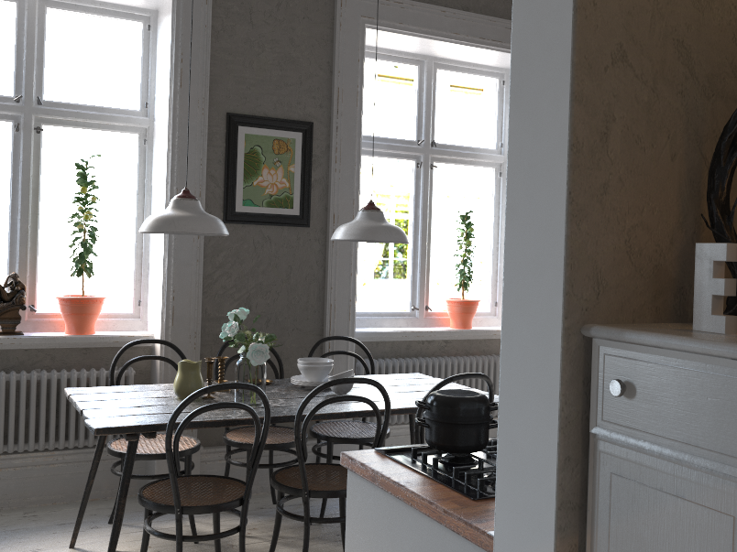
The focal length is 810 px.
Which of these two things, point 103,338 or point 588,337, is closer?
point 588,337

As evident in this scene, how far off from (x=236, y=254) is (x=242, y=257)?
0.04 meters

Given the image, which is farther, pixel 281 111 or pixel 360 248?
pixel 360 248

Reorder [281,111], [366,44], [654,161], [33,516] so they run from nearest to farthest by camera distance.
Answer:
[654,161]
[33,516]
[281,111]
[366,44]

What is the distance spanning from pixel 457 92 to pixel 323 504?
6708mm

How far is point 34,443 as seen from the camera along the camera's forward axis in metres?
4.26

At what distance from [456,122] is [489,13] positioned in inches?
180

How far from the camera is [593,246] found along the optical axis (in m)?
1.37

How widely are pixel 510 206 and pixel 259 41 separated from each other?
3.45 metres

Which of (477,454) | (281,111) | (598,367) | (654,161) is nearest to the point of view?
(598,367)

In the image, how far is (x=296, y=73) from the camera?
470cm

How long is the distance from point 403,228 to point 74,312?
18.4 ft

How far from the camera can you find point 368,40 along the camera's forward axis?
17.0 feet

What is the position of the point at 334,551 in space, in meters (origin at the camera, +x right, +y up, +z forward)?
(-0.16, -1.28, 3.81)

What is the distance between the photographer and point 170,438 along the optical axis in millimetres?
2919

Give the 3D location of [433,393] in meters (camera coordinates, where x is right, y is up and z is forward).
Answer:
(0.17, -0.31, 2.16)

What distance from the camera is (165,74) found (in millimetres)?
4460

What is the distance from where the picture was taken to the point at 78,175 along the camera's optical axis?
174 inches

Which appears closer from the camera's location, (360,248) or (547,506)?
(547,506)

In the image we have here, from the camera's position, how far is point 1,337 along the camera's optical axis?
166 inches

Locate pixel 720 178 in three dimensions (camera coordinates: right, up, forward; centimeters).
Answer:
(61, 17, 140)

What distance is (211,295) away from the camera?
4528 mm

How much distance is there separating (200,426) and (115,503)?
1249 mm
